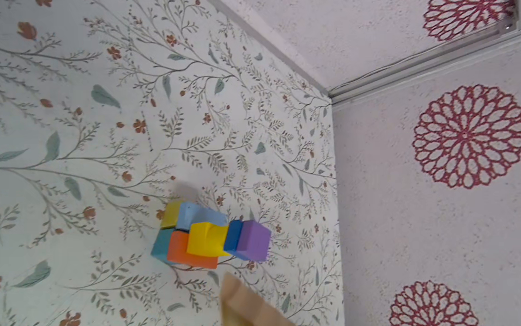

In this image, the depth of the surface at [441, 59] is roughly 66.7 centimeters.
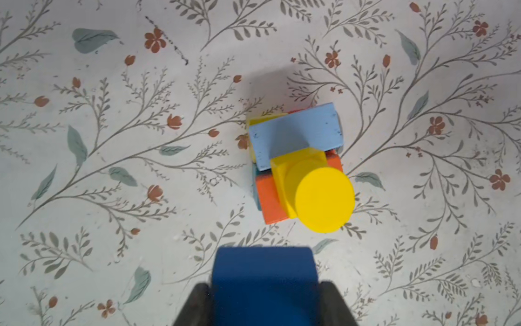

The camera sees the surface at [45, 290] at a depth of 25.1 centimeters.
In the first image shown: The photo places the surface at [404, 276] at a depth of 64.6 centimeters.
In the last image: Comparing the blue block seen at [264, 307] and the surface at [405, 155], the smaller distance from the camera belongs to the blue block seen at [264, 307].
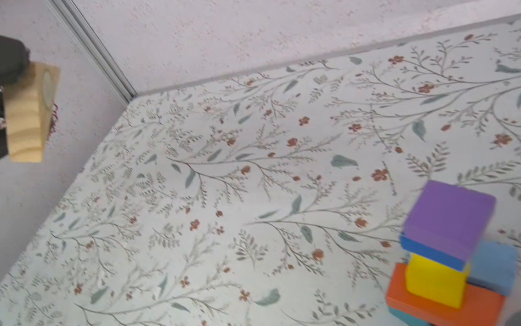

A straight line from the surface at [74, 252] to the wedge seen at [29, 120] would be 45.3 centimeters long.
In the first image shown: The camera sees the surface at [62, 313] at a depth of 28.8 centimeters.
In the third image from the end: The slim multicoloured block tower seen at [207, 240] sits 33.0 centimeters from the camera.
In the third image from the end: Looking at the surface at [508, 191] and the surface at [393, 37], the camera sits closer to the surface at [508, 191].
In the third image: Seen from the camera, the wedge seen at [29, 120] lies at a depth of 11.6 centimeters.
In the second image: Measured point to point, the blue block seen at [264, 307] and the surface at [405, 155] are 21.7 centimeters apart.
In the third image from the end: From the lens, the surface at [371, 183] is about 74.6 centimeters away.
